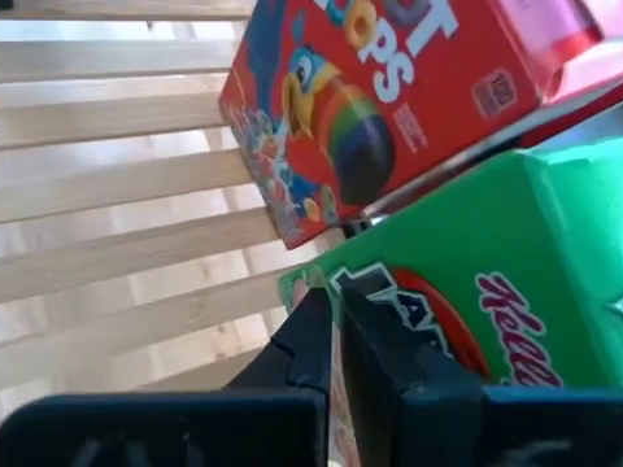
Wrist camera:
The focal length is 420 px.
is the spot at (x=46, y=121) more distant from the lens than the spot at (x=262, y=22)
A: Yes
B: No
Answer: A
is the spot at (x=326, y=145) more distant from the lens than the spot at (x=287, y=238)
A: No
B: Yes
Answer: A
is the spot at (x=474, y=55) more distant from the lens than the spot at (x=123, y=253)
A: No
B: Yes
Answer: A
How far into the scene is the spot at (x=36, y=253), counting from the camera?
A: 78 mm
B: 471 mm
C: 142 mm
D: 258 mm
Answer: C
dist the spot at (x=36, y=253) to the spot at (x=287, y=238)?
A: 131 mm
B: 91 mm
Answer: B
